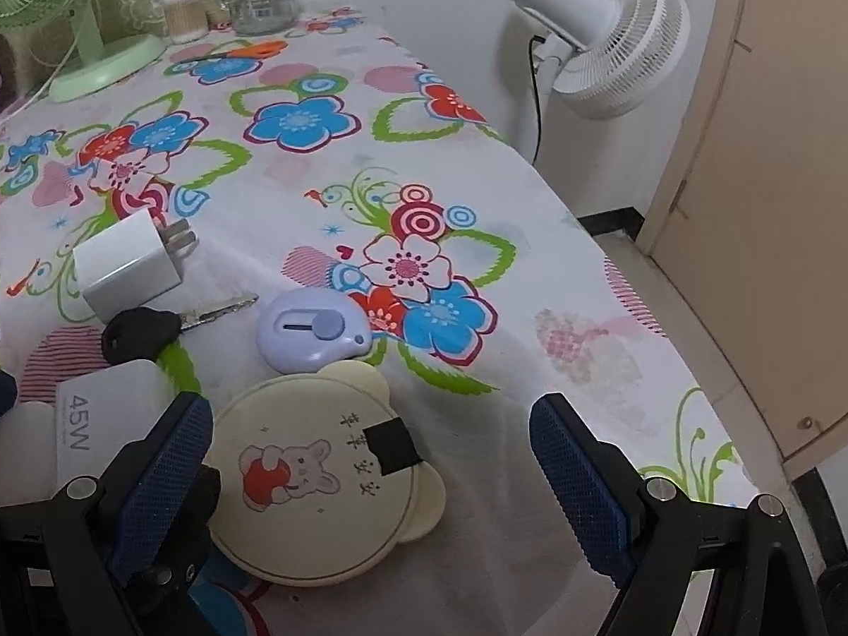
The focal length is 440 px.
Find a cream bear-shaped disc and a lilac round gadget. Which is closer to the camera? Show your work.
Cream bear-shaped disc: at (308, 511), depth ≈ 11.7 cm
Lilac round gadget: at (308, 330), depth ≈ 16.1 cm
Comparison: 11.7 < 16.1
Closer: cream bear-shaped disc
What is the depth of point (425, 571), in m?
0.109
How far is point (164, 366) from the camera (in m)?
0.163
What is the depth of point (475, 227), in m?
0.209
